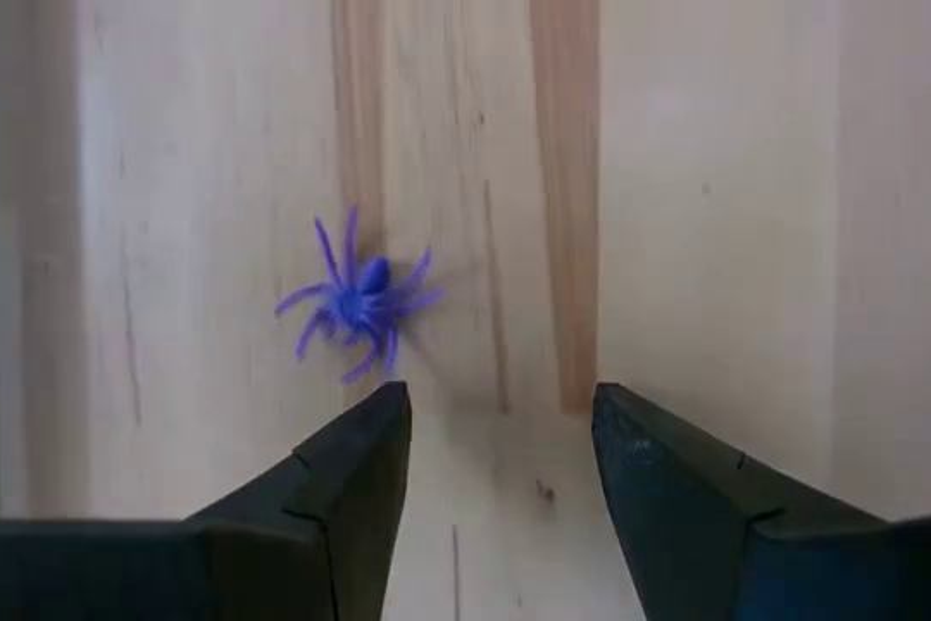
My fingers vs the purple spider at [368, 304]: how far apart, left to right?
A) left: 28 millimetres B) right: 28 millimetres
A
